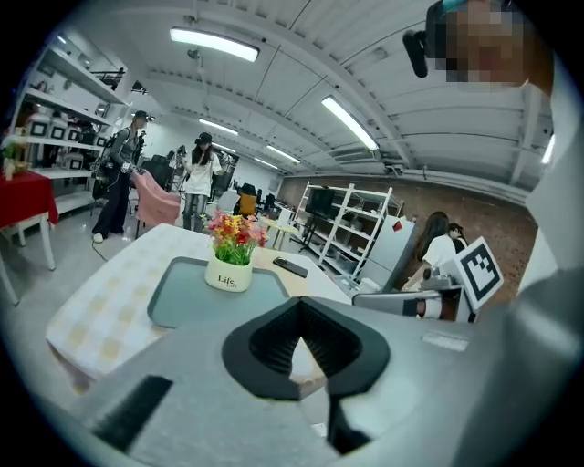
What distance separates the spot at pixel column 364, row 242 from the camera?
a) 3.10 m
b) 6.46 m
a)
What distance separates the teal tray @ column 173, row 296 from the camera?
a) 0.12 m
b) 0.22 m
b)
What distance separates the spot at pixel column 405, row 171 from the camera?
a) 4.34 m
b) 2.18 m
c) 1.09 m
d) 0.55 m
b)
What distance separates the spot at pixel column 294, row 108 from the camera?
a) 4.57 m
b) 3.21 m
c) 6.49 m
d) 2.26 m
d)
